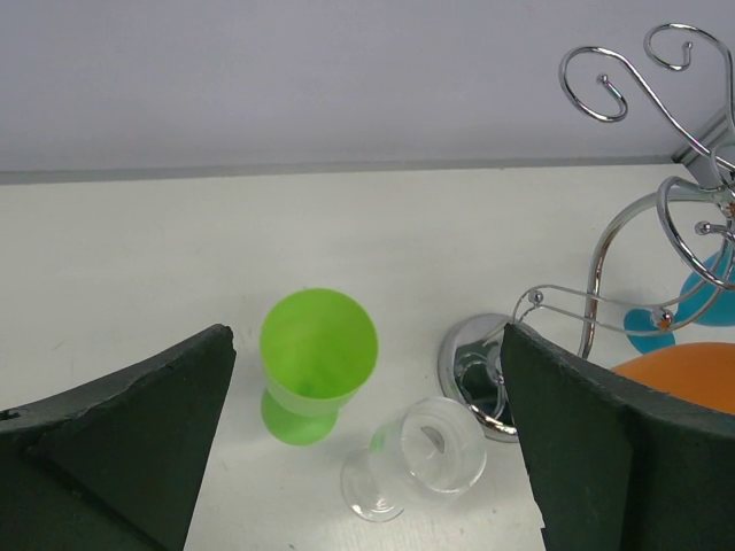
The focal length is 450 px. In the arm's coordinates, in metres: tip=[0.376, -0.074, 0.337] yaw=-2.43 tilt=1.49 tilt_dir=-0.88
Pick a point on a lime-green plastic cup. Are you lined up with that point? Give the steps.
Lime-green plastic cup: pixel (317, 335)
Going straight down, the gripper lands at: (292, 495)
Offset right in the image ≈ 0.000 m
Offset up in the image ≈ 0.098 m
Image right, in the arm's axes = (cos(yaw), sin(yaw)) = (cos(-2.43), sin(-2.43)) = (-0.757, -0.653)
Image up, in the arm's axes = (-sin(yaw), cos(yaw)) = (0.653, -0.757)
Move = offset right · image right + offset up · image up = 0.000 · (-0.757, -0.653) + 0.098 · (0.653, -0.757) = (0.064, -0.074) m
Goal = tip + move = (0.376, -0.074) + (0.064, -0.074) = (0.440, -0.148) m
Distance to move = √(0.064² + (-0.074)²) = 0.098 m
Lined up (within 0.02 m)? 0.098 ≥ 0.02, so no
